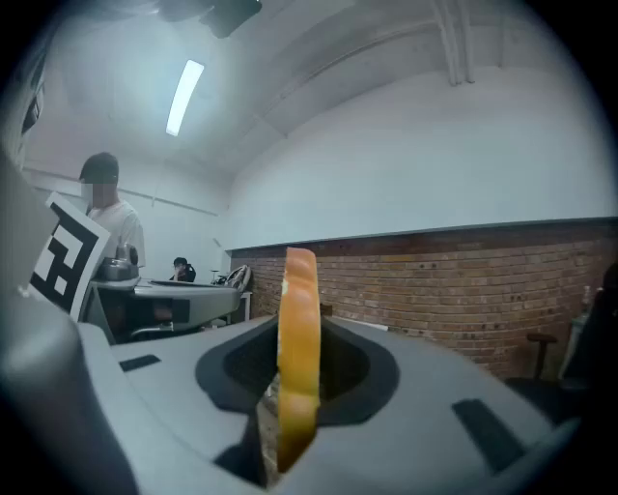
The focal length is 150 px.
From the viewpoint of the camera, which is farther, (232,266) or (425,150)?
(232,266)

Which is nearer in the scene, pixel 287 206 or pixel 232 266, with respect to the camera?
pixel 287 206

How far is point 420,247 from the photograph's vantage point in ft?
2.858

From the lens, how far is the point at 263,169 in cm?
199.9

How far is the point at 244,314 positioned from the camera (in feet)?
6.599

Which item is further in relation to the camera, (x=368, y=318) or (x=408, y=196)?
(x=368, y=318)

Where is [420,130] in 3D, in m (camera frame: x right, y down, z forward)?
(0.849, -0.872, 0.751)

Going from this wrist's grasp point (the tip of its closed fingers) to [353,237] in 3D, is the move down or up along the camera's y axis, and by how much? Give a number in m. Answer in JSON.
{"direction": "up", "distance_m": 0.124}

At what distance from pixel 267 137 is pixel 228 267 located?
7.653 ft

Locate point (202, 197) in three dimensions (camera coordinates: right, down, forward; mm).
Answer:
(-1943, -907, 2301)

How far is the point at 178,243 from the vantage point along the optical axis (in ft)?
6.496

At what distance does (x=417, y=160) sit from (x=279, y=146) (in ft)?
5.700

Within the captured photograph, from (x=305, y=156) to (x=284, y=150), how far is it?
47.3cm

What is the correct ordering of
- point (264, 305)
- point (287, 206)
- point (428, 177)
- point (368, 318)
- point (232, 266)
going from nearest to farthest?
1. point (428, 177)
2. point (368, 318)
3. point (287, 206)
4. point (264, 305)
5. point (232, 266)

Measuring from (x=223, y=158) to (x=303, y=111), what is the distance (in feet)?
5.289

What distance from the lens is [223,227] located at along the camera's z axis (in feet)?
8.677

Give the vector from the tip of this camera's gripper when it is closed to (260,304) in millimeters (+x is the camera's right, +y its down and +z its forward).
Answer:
(-637, 738, 1778)

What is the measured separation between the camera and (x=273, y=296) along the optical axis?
1728 mm

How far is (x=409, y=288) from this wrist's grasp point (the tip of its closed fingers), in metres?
1.086

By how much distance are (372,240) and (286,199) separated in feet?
3.294

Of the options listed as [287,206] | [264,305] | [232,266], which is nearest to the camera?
[287,206]

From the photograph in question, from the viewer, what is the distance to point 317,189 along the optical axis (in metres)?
1.312

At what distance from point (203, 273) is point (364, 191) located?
2770 millimetres

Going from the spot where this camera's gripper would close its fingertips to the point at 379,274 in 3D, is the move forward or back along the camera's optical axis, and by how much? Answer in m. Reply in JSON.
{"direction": "forward", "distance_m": 0.928}

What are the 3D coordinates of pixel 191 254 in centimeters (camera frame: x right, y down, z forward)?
(-200.4, 14.2, 215.4)

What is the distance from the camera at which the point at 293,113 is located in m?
1.338

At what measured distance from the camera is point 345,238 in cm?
115.0
